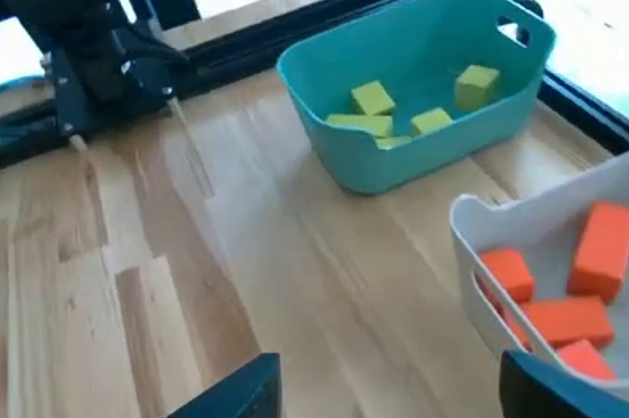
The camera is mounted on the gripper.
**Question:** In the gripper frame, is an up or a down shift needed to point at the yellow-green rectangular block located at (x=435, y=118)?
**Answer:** up

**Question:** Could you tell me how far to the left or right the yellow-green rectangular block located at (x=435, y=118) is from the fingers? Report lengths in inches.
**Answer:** 2.4 right

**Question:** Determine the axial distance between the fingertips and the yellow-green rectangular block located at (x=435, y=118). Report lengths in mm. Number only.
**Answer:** 353

